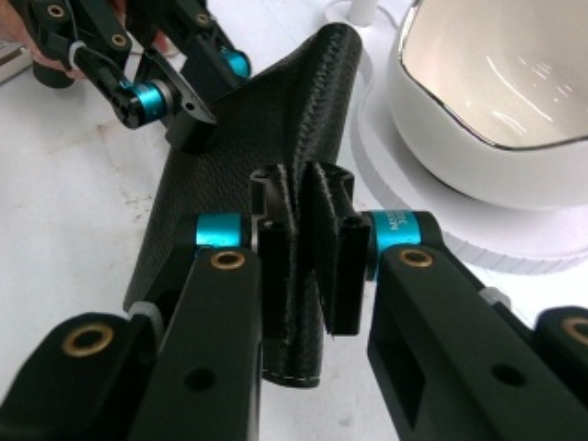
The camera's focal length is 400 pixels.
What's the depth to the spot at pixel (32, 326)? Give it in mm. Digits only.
167

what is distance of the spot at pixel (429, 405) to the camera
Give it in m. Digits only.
0.061

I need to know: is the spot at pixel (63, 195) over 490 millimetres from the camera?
No.

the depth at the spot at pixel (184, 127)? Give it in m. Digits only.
0.149

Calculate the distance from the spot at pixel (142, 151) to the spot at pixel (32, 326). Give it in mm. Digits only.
110

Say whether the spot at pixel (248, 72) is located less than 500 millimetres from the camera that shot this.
Yes.

